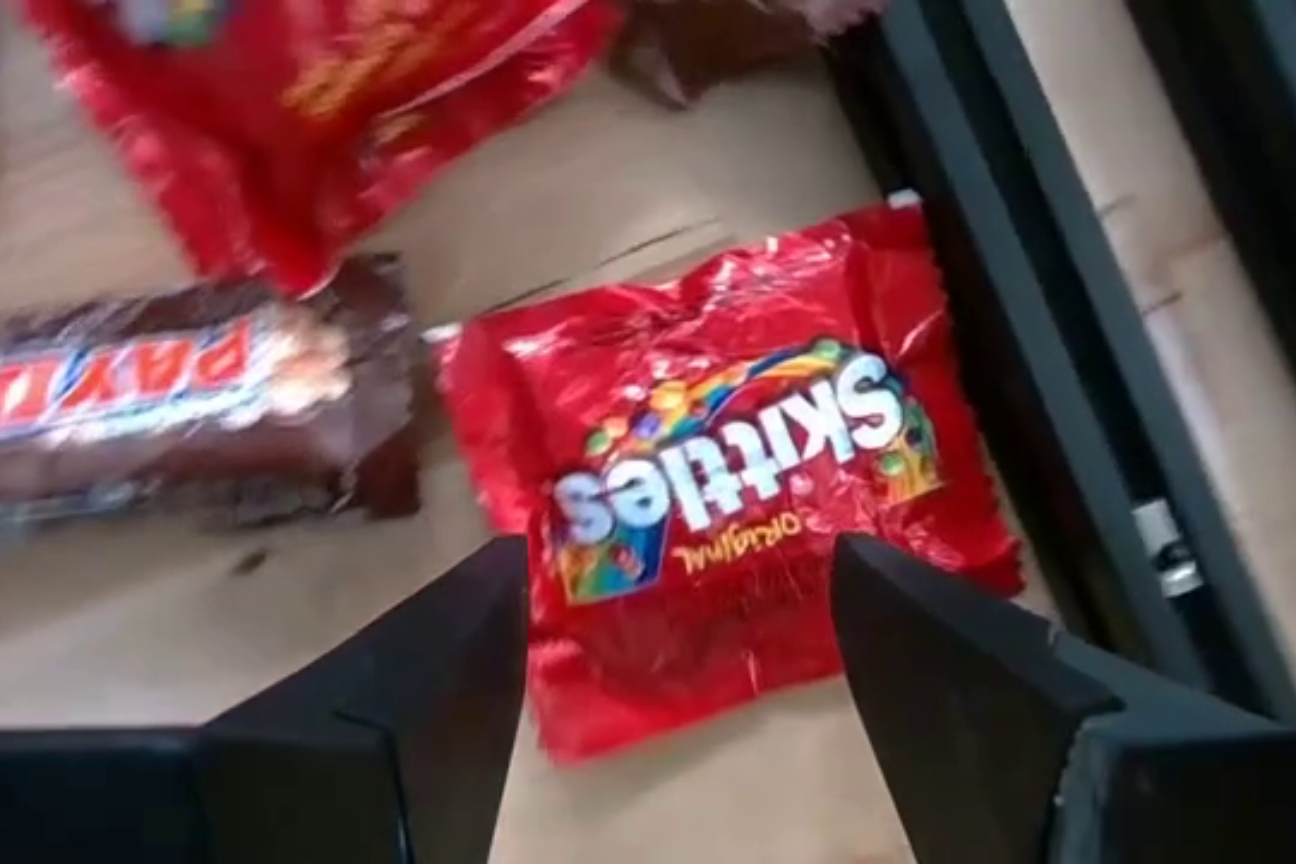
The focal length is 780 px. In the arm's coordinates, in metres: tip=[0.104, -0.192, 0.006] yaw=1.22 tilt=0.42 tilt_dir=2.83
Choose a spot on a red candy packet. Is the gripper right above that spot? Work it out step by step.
Red candy packet: pixel (709, 418)
Where the gripper would land: (688, 553)
Error right in the image ≈ 0.003 m
Error up in the image ≈ 0.020 m
Image right, in the arm's axes = (cos(yaw), sin(yaw)) = (cos(1.22), sin(1.22)) = (0.344, 0.939)
Image up, in the arm's axes = (-sin(yaw), cos(yaw)) = (-0.939, 0.344)
Move = error right × image right + error up × image up = 0.003 × (0.344, 0.939) + 0.020 × (-0.939, 0.344) = (-0.018, 0.010) m
Target = tip + move = (0.104, -0.192) + (-0.018, 0.010) = (0.086, -0.182) m
Length of the move = √((-0.018)² + 0.010²) = 0.021 m
Lined up (within 0.02 m)? 0.021 ≥ 0.02, so no
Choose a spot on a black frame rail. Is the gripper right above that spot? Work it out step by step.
Black frame rail: pixel (937, 87)
Where the gripper would land: (688, 553)
Error right in the image ≈ 0.037 m
Error up in the image ≈ 0.070 m
Image right, in the arm's axes = (cos(yaw), sin(yaw)) = (cos(1.22), sin(1.22)) = (0.344, 0.939)
Image up, in the arm's axes = (-sin(yaw), cos(yaw)) = (-0.939, 0.344)
Move = error right × image right + error up × image up = 0.037 × (0.344, 0.939) + 0.070 × (-0.939, 0.344) = (-0.053, 0.059) m
Target = tip + move = (0.104, -0.192) + (-0.053, 0.059) = (0.051, -0.133) m
Length of the move = √((-0.053)² + 0.059²) = 0.079 m
Lined up (within 0.02 m)? 0.079 ≥ 0.02, so no
